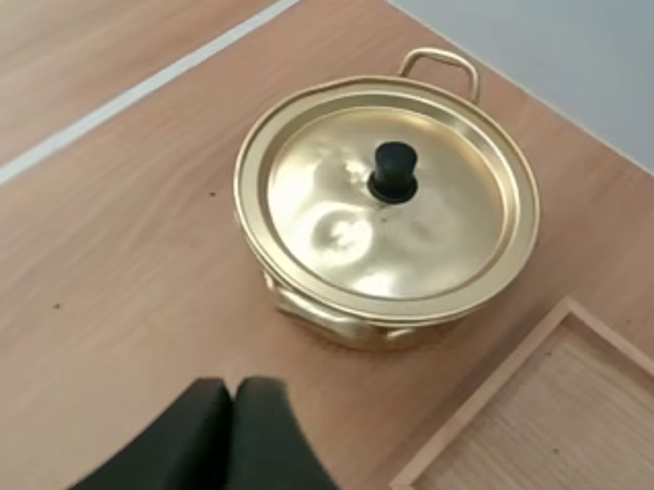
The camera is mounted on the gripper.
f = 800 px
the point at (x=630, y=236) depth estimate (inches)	21.3
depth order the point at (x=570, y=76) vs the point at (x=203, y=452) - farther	point at (x=570, y=76)
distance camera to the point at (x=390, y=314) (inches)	15.6
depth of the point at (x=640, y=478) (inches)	17.3
